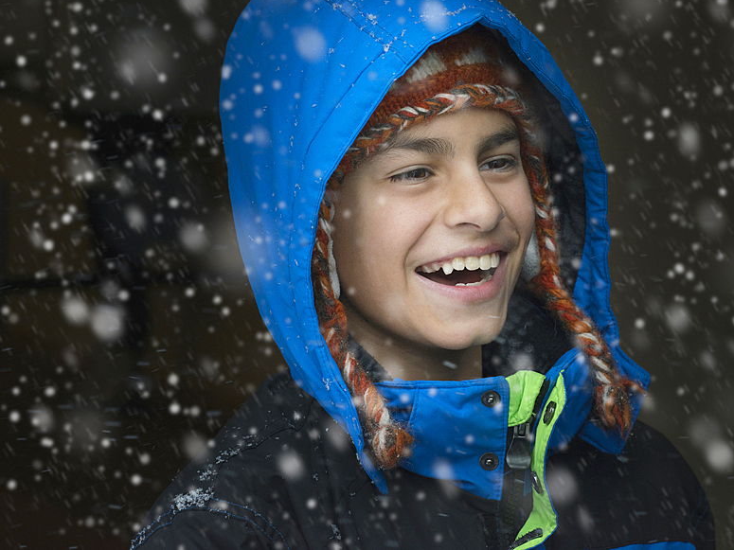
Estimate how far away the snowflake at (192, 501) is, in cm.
124.1
